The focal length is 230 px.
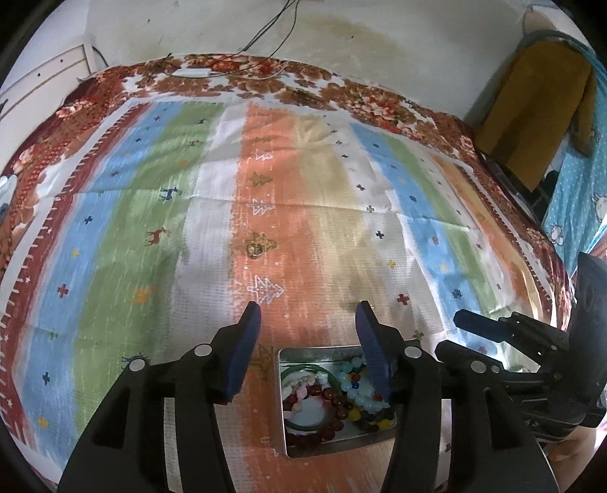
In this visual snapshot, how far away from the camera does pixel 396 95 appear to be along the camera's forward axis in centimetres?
87.9

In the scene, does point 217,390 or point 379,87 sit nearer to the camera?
point 217,390

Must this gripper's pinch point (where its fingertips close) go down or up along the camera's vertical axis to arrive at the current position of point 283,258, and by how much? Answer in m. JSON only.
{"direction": "up", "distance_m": 0.025}

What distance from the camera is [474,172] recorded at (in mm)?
821

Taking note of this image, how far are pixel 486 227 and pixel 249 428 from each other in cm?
74.1

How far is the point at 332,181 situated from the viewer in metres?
0.418

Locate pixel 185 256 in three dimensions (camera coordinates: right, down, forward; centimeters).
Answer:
(-14.4, 0.7, 25.0)

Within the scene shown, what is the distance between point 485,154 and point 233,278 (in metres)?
1.328

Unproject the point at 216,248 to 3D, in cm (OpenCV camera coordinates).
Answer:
(-11.1, -0.3, 27.1)

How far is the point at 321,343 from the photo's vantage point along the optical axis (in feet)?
0.792

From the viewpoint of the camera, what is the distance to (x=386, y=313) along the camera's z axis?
286 mm

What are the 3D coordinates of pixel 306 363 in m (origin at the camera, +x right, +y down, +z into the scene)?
(-0.001, 0.111, 0.211)

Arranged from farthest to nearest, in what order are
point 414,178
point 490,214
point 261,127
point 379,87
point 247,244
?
point 379,87
point 490,214
point 414,178
point 261,127
point 247,244

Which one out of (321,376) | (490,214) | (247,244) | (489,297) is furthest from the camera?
(490,214)

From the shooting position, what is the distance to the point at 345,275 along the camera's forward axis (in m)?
0.303

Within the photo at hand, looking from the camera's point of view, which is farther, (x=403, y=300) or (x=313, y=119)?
(x=313, y=119)

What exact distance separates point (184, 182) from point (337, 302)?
286mm

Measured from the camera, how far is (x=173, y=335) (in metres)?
0.191

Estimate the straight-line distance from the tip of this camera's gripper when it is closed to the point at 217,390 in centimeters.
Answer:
7.6

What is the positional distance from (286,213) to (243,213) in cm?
6.4

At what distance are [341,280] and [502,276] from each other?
467 mm

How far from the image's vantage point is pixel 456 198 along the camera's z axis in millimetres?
581

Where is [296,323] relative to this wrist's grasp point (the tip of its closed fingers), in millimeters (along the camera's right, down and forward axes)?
(-12, 45, 117)

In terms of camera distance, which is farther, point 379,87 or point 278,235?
point 379,87

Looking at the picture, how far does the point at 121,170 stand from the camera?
29.2 cm

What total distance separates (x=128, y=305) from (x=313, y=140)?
48.9 centimetres

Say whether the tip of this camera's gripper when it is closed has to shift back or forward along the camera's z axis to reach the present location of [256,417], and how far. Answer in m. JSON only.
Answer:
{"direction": "forward", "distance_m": 0.042}
